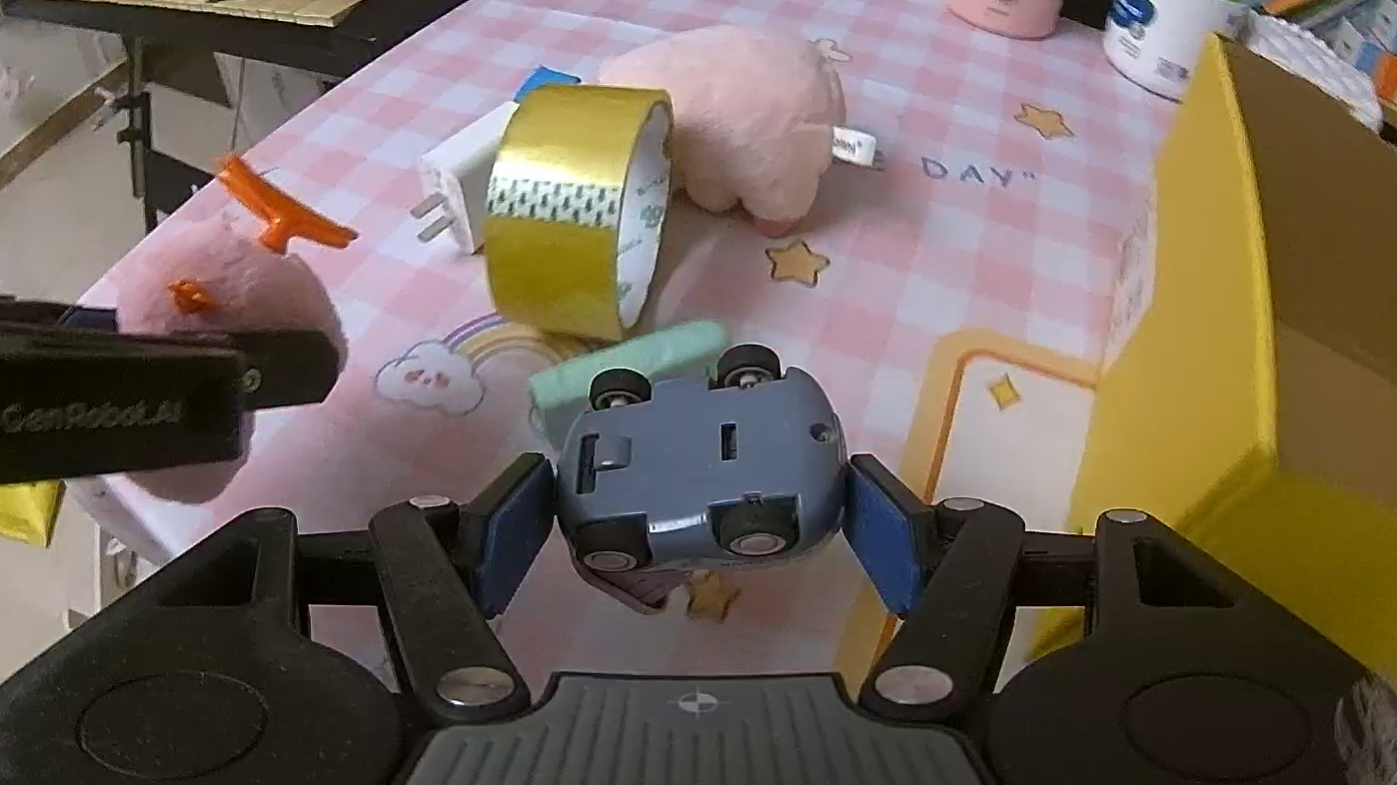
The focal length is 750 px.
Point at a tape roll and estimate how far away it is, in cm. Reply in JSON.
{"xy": [578, 194], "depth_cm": 22.1}
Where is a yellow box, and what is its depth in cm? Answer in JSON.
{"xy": [1310, 384], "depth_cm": 25.9}
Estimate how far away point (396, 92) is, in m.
0.40
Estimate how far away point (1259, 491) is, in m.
0.11
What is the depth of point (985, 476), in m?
0.24
